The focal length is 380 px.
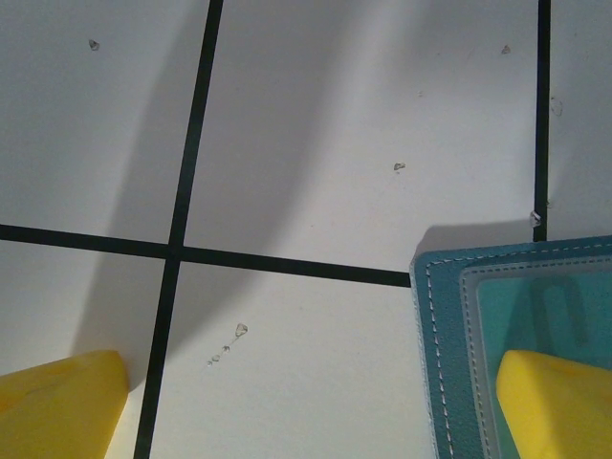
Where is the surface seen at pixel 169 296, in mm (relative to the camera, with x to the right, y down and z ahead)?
(-35, 17, 99)

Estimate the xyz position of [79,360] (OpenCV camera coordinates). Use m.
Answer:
(-0.050, 0.029, 0.084)

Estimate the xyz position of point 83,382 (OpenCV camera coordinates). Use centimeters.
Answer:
(-4.6, 3.1, 7.8)

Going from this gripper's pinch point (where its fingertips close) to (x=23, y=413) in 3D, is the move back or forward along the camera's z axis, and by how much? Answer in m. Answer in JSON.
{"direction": "back", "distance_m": 0.031}

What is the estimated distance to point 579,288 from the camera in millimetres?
99

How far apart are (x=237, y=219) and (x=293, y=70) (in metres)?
0.046

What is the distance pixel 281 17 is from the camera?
0.111 meters

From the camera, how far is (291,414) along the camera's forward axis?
96 millimetres

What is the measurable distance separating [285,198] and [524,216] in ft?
0.222

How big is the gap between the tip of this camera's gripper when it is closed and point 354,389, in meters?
0.014

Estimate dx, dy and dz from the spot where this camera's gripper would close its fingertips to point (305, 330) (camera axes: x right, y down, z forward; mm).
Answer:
(-1, -8, 6)

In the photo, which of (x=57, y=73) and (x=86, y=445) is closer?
(x=86, y=445)

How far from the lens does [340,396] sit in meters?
0.097

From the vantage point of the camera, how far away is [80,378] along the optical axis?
0.253 ft

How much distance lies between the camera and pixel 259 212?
4.06 inches

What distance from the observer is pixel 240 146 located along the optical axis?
0.346 feet

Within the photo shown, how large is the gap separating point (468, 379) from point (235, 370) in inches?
2.35

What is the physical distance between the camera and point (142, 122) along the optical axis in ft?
0.345

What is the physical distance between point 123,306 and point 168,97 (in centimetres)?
5.9

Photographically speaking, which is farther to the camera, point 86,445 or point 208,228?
point 208,228

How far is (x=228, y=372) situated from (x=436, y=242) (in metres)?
0.066

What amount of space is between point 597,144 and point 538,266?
1.71 inches

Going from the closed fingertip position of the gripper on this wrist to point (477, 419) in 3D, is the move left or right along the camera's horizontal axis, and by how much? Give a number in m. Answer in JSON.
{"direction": "right", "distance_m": 0.043}

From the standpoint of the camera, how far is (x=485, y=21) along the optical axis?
4.50 inches
